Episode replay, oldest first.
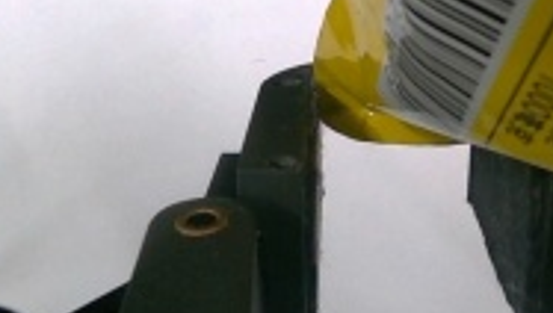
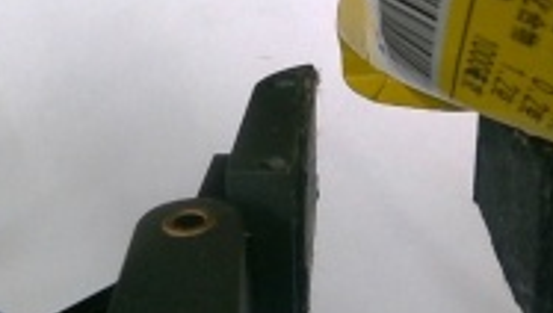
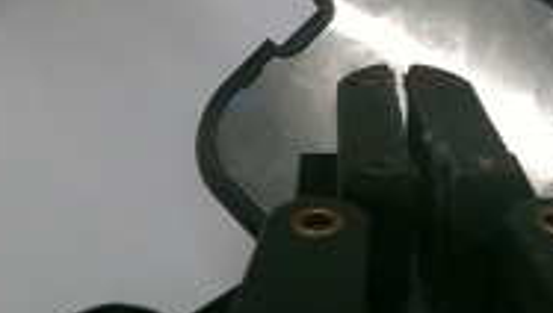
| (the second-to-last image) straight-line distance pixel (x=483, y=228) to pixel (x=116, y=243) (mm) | 134 |
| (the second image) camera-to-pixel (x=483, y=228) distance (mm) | 212 |
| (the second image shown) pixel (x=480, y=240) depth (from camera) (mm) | 210 |
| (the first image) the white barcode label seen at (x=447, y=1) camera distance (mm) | 57 |
